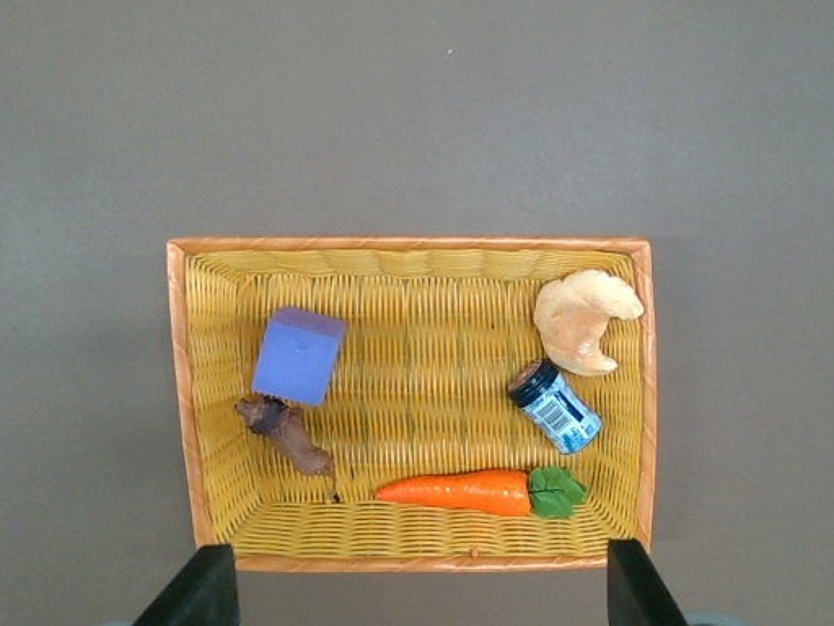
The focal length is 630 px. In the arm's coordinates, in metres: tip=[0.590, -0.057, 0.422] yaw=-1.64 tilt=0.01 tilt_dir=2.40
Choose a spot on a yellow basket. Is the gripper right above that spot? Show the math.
Yellow basket: at (416, 543)
Going straight down, the gripper lands at: (452, 330)
Error right in the picture ≈ -0.034 m
Error up in the picture ≈ -0.184 m
Picture right, in the arm's axes = (cos(yaw), sin(yaw)) = (cos(-1.64), sin(-1.64)) = (-0.069, -0.998)
Picture up, in the arm's axes = (-sin(yaw), cos(yaw)) = (0.998, -0.069)
Move = error right × picture right + error up × picture up = -0.034 × (-0.069, -0.998) + (-0.184) × (0.998, -0.069) = (-0.181, 0.047) m
Target = tip + move = (0.590, -0.057) + (-0.181, 0.047) = (0.409, -0.010) m
Distance to move = √((-0.181)² + 0.047²) = 0.187 m
Lined up (within 0.02 m)? 0.187 ≥ 0.02, so no
